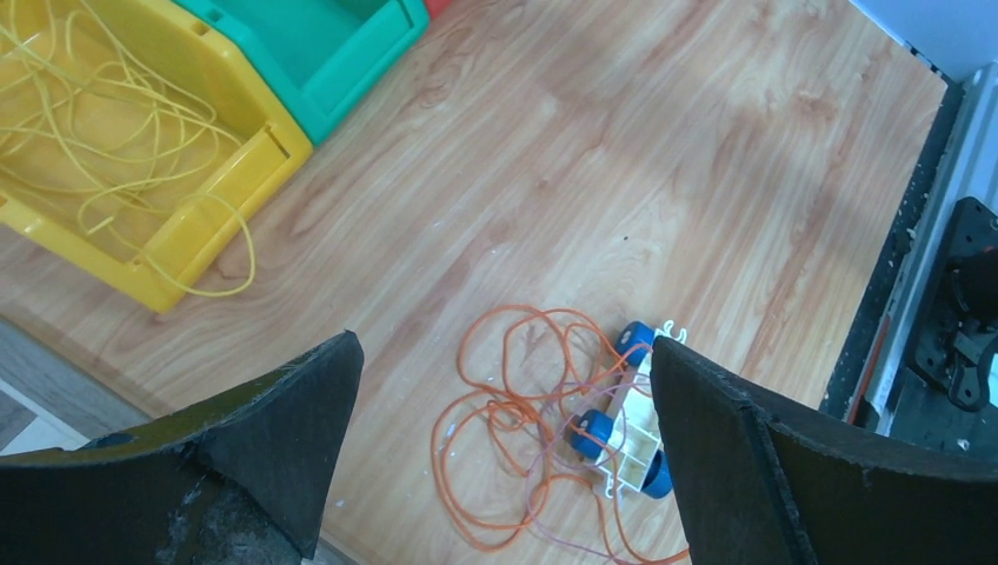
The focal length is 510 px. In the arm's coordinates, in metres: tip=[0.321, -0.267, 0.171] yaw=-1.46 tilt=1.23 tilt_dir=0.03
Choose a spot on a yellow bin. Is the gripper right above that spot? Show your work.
Yellow bin: at (88, 93)
Where the gripper would land: (441, 402)
Gap right in the image ≈ -0.212 m
Gap up in the image ≈ 0.164 m
Image right, in the arm's axes = (cos(yaw), sin(yaw)) = (cos(-1.46), sin(-1.46)) = (0.111, -0.994)
Image up, in the arm's axes = (-sin(yaw), cos(yaw)) = (0.994, 0.111)
Move = gap right × image right + gap up × image up = -0.212 × (0.111, -0.994) + 0.164 × (0.994, 0.111) = (0.139, 0.229) m
Goal = tip + move = (0.321, -0.267) + (0.139, 0.229) = (0.460, -0.038) m
Distance to move = √(0.139² + 0.229²) = 0.268 m
Lined up (within 0.02 m)? 0.268 ≥ 0.02, so no
